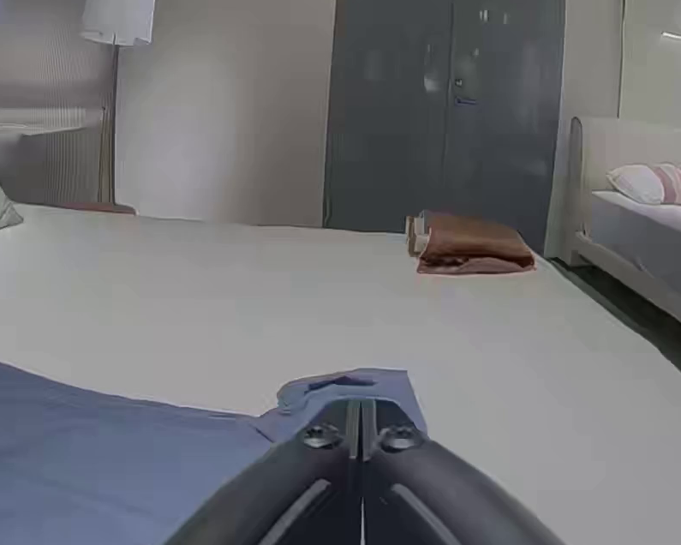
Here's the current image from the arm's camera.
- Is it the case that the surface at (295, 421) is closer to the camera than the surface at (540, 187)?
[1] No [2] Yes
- 2
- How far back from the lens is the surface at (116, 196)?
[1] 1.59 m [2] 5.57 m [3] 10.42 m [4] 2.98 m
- 4
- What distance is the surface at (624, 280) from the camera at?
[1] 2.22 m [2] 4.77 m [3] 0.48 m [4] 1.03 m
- 1
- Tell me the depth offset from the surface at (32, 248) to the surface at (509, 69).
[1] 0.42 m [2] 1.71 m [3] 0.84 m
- 2
